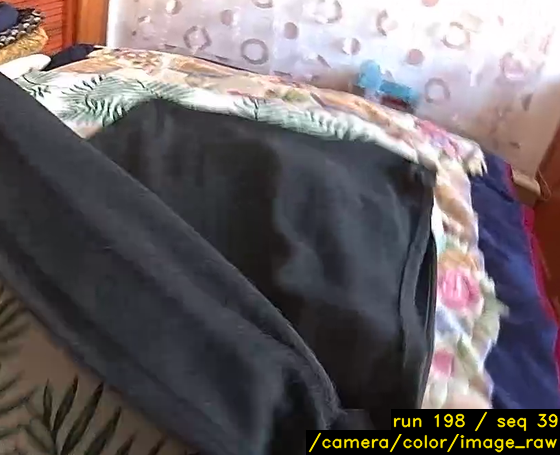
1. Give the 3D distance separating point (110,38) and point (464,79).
1.85 meters
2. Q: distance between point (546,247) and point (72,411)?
1.86 meters
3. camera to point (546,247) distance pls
1.56 meters
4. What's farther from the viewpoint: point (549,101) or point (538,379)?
point (549,101)
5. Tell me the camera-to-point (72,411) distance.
0.14 meters
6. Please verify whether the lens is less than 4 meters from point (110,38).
yes
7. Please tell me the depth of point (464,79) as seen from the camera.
1.77 meters
